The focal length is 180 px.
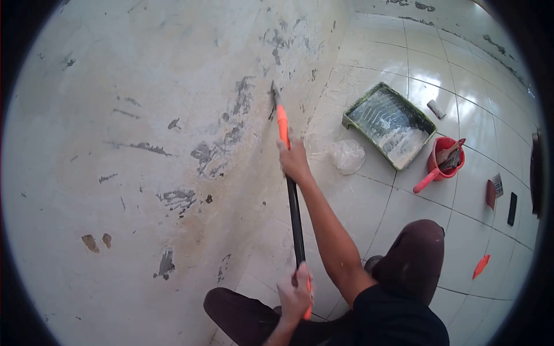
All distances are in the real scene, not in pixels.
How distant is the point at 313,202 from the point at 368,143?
44.7 centimetres

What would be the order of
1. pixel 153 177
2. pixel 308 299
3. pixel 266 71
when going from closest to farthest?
1. pixel 308 299
2. pixel 153 177
3. pixel 266 71

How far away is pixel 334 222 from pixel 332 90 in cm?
71.2

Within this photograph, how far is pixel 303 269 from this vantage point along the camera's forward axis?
0.323 meters

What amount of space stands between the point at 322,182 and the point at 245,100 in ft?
1.466

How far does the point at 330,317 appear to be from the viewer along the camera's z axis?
0.529 meters

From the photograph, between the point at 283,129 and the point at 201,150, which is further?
the point at 283,129

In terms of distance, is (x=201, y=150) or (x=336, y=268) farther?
(x=201, y=150)

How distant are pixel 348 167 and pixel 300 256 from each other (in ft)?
1.267

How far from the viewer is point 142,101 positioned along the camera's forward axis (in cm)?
24.5

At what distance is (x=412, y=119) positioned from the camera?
56.3 cm

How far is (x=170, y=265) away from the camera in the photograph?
40.1 centimetres

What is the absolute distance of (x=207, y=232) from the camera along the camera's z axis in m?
0.500

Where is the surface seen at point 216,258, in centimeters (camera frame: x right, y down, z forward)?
(-20.7, 30.9, 57.0)

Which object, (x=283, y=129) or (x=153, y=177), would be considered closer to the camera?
(x=153, y=177)

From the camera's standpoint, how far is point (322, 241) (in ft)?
1.213

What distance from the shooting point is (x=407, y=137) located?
578 mm

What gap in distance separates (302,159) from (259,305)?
412mm

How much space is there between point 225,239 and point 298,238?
0.320 m

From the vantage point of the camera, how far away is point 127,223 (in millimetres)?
281

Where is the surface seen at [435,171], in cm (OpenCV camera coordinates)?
(52.5, -0.6, 39.6)

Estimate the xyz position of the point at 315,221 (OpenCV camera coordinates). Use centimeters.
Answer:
(9.4, 10.8, 38.1)

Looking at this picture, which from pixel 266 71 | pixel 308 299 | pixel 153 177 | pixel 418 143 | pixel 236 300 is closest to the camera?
pixel 308 299
